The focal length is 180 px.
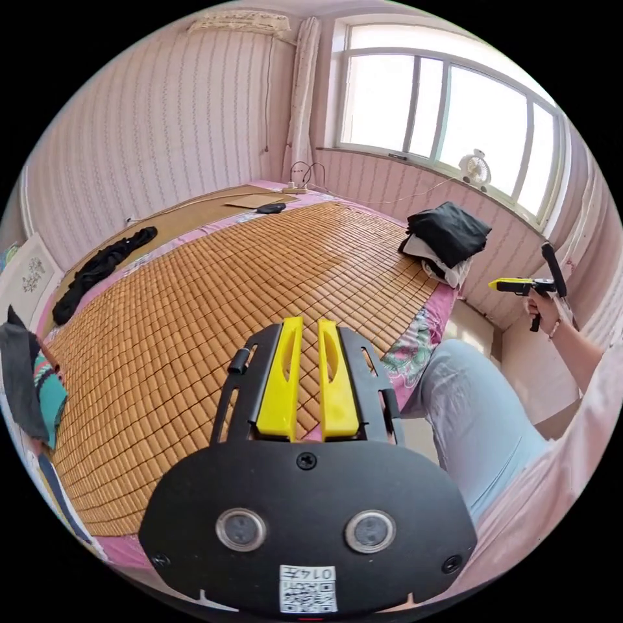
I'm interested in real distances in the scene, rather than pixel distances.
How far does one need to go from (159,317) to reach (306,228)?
70.1cm

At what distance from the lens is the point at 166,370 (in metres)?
0.324

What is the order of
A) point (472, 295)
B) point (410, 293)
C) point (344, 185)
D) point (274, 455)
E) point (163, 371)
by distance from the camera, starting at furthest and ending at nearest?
point (344, 185), point (472, 295), point (410, 293), point (163, 371), point (274, 455)

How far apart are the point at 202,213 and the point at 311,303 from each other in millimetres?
1114

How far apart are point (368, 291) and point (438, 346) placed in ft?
0.836

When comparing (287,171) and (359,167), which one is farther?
(287,171)

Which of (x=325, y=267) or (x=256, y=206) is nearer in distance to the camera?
(x=325, y=267)

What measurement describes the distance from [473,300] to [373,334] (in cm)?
171.8

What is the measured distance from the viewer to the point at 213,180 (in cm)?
137.3

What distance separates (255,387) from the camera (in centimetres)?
7.3

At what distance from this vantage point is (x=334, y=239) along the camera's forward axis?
2.453 ft

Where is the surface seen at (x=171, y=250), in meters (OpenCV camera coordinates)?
(-0.658, -0.310, 0.662)

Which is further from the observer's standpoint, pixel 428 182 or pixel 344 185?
pixel 344 185

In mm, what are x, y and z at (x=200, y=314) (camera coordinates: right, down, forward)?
(-302, -9, 436)

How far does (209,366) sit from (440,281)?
800mm

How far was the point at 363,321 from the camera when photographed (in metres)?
0.449

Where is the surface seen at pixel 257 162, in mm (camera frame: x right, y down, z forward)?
(-614, -1734, 1550)

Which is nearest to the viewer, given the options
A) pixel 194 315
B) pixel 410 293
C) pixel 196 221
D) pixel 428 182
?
pixel 194 315

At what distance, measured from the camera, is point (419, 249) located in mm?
624

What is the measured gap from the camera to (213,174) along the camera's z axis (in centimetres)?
133.7

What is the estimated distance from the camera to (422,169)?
105.0 cm

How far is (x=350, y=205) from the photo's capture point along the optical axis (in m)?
1.134

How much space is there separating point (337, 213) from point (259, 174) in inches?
57.02
